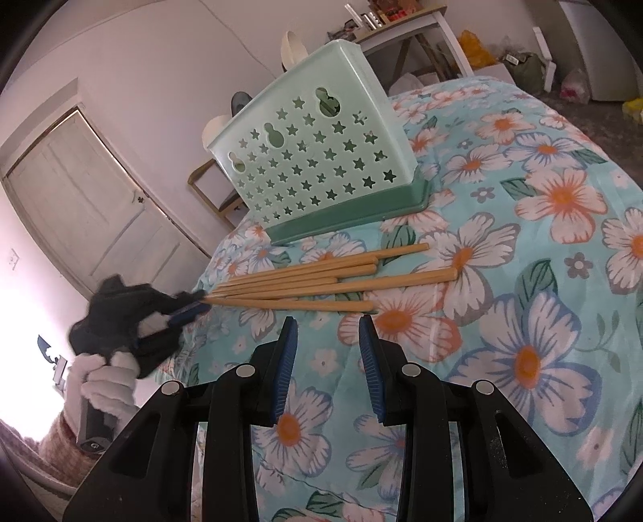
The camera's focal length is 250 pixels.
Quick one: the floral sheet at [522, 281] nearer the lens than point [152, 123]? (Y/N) Y
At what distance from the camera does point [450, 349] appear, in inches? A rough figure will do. 4 inches
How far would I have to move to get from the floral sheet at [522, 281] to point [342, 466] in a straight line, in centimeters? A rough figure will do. 13 centimeters
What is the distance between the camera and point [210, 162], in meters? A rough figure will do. 1.50 meters
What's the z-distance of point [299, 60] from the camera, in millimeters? 145 millimeters
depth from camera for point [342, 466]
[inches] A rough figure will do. 3 inches
